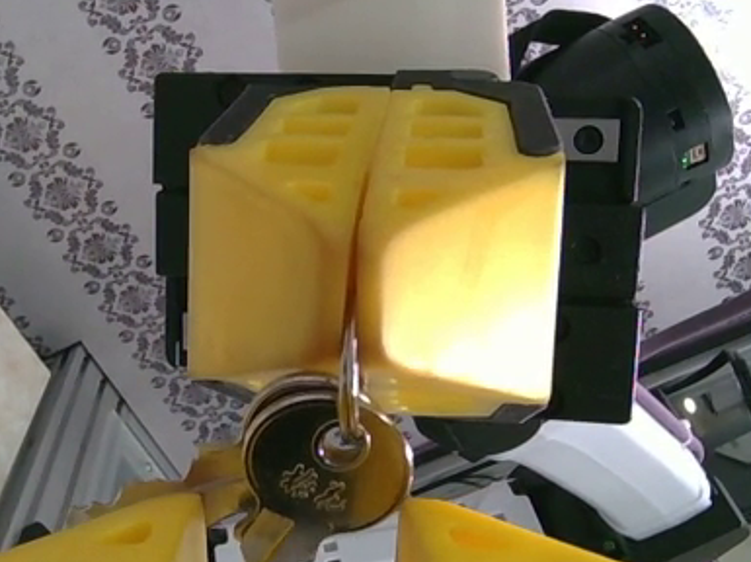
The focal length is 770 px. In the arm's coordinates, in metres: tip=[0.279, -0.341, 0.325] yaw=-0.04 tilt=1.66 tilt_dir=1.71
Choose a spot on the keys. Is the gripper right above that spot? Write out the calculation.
Keys: at (326, 463)
Spot straight below the gripper: left of the picture
Offset right in the picture ~ -0.010 m (measured in the arm's xy plane; from this camera angle, the point appears right of the landing spot)
Offset up in the picture ~ -0.003 m
Picture right, in the arm's axes = (cos(yaw), sin(yaw)) = (cos(-0.04), sin(-0.04)) = (0.999, -0.040)
Picture up, in the arm's axes = (-sin(yaw), cos(yaw)) = (0.040, 0.999)
Move = offset right * picture right + offset up * picture up = -0.010 * (0.999, -0.040) + (-0.003) * (0.040, 0.999) = (-0.010, -0.003) m
Target = tip + move = (0.279, -0.341) + (-0.010, -0.003) = (0.269, -0.344) m
Length of the move = sqrt((-0.010)**2 + (-0.003)**2) = 0.010 m
Lined up (within 0.02 m)? 0.010 < 0.02, so yes
